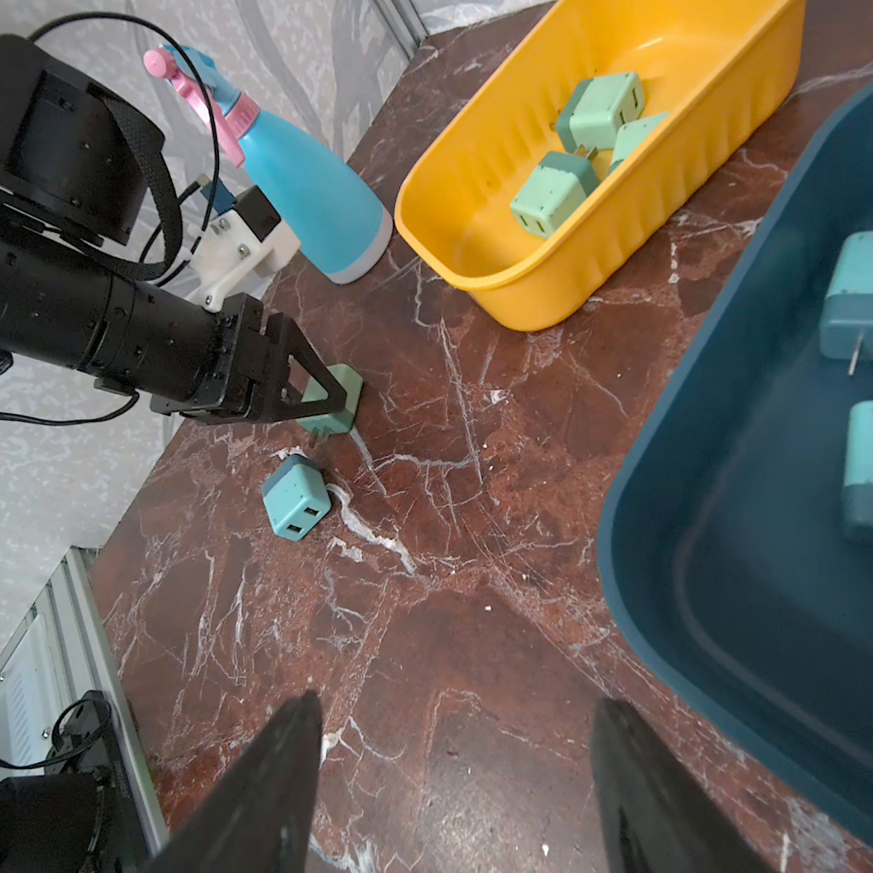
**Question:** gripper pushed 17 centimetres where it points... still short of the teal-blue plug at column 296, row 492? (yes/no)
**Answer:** Yes

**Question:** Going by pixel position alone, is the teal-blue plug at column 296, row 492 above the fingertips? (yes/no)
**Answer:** Yes

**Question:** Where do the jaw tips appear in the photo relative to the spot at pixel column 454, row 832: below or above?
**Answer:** Above

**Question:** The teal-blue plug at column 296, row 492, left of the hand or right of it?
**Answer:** Left

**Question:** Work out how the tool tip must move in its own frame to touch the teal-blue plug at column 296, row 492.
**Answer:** 11.3 centimetres left, 9.9 centimetres down, 23.3 centimetres forward

